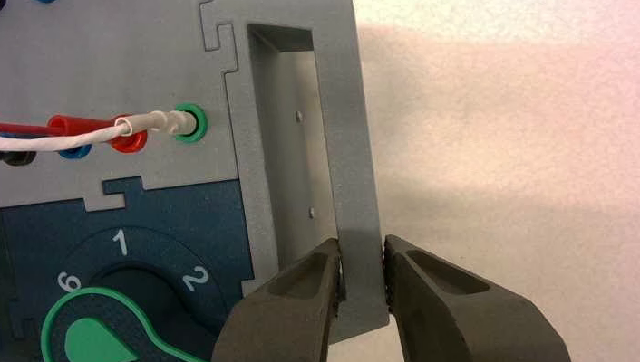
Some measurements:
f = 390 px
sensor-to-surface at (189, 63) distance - 135 mm
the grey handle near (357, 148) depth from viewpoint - 131 mm
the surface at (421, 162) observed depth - 212 mm
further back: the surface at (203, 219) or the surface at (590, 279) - the surface at (590, 279)
